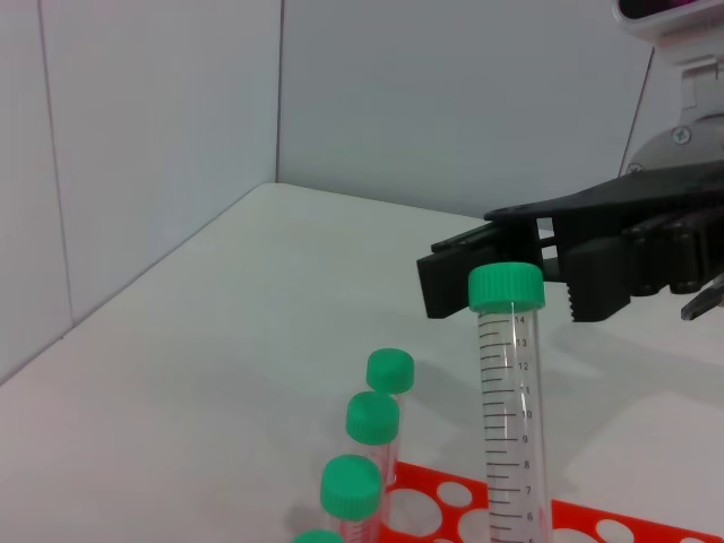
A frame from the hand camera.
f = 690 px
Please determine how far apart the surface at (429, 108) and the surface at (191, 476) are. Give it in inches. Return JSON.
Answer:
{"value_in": 19.9}
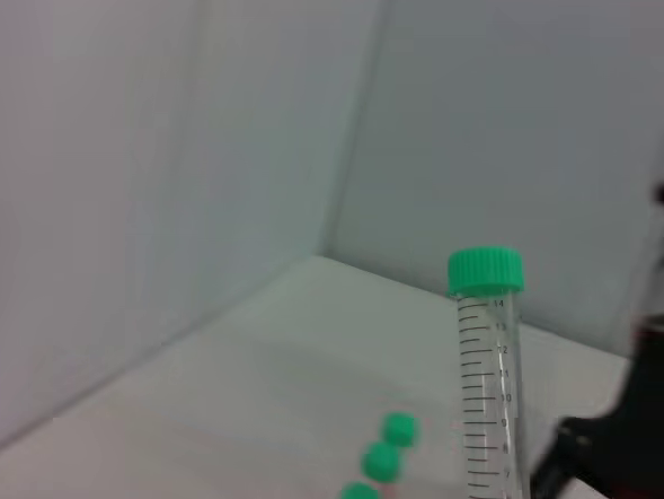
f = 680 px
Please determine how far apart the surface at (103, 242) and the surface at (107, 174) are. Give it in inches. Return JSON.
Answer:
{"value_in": 2.1}
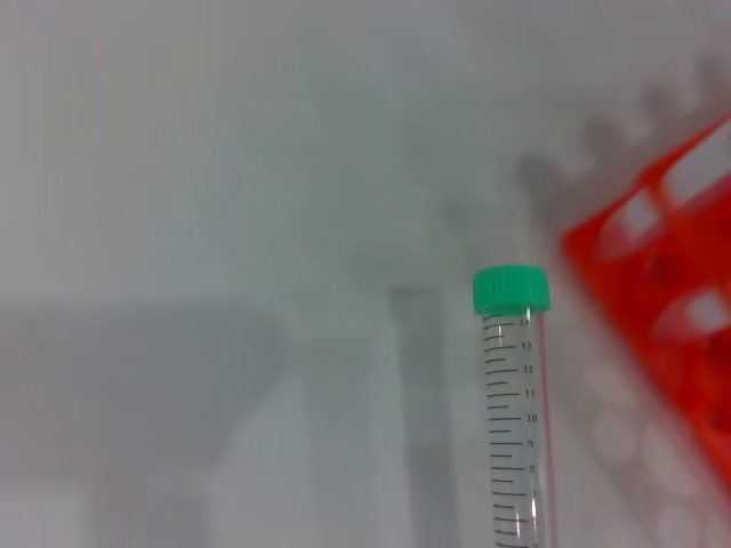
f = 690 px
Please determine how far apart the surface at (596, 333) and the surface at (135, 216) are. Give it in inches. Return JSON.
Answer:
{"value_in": 6.9}
